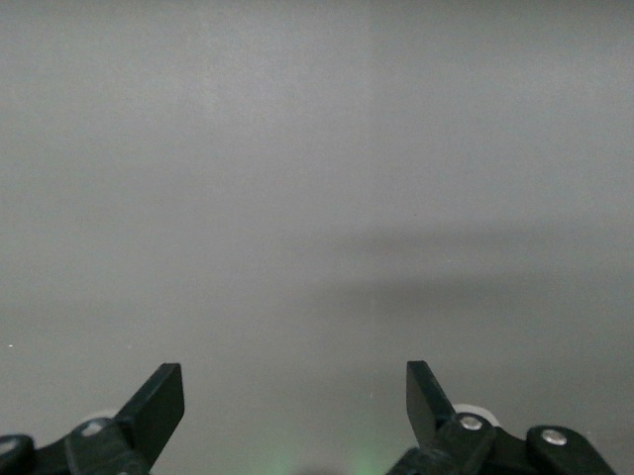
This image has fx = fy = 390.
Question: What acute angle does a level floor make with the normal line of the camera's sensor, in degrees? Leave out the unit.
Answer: 76

